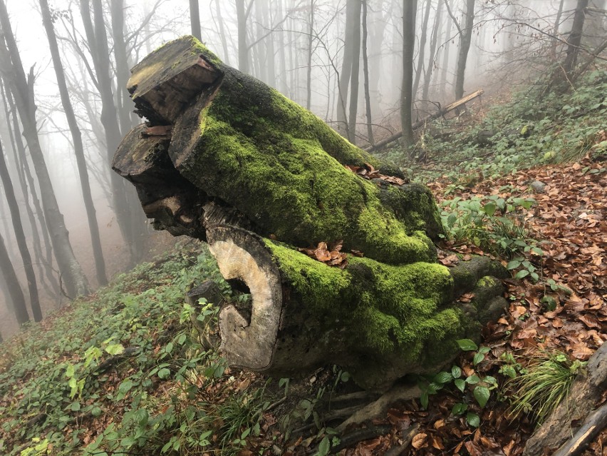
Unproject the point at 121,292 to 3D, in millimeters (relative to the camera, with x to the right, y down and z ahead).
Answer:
(-4530, 1596, 8258)

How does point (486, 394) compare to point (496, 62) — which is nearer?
point (486, 394)

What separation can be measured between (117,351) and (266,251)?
10.9 feet

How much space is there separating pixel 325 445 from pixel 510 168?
18.6 ft

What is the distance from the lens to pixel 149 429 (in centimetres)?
335

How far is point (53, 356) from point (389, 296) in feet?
22.8

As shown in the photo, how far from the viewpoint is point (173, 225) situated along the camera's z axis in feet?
10.3

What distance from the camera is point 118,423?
3982mm

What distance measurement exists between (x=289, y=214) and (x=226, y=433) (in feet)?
7.04

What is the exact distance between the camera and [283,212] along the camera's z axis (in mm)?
2545

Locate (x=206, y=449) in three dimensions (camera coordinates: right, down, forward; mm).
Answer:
(-881, 2023, 3029)

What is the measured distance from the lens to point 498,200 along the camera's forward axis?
3467mm

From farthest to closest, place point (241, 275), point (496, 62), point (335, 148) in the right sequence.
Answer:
point (496, 62), point (335, 148), point (241, 275)

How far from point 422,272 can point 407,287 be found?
0.74 ft

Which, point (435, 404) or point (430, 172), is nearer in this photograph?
point (435, 404)

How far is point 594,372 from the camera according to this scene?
6.90 ft

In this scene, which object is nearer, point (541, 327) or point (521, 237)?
point (541, 327)

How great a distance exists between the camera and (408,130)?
980 cm

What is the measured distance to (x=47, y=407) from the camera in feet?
15.6

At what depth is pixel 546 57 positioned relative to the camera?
9.31 metres

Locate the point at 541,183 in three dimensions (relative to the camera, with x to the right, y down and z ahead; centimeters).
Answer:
(351, -65, 490)

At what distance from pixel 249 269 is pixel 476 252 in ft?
8.20

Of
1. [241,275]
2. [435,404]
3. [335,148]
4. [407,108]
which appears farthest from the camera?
[407,108]
